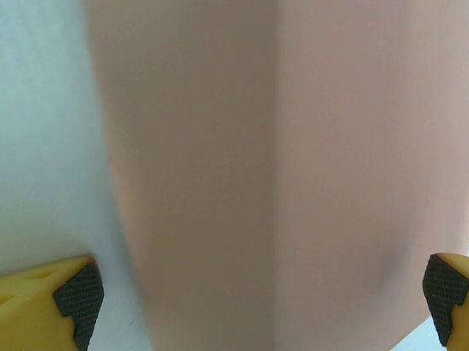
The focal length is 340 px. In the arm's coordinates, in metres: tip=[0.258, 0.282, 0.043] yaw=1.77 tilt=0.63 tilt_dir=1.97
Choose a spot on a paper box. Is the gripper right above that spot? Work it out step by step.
Paper box: pixel (276, 137)
Spot straight below the gripper: (227, 236)
Gap right in the picture ~ 0.018 m
Gap up in the picture ~ 0.030 m
Picture right, in the arm's axes = (cos(yaw), sin(yaw)) = (cos(1.77), sin(1.77)) = (-0.198, 0.980)
Picture up, in the arm's axes = (-sin(yaw), cos(yaw)) = (-0.980, -0.198)
Move = gap right * picture right + gap up * picture up = 0.018 * (-0.198, 0.980) + 0.030 * (-0.980, -0.198) = (-0.033, 0.012) m
Target = tip + move = (0.258, 0.282) + (-0.033, 0.012) = (0.225, 0.294) m
Distance to move = sqrt((-0.033)**2 + 0.012**2) = 0.035 m
Lined up (within 0.02 m)? 0.035 >= 0.02, so no
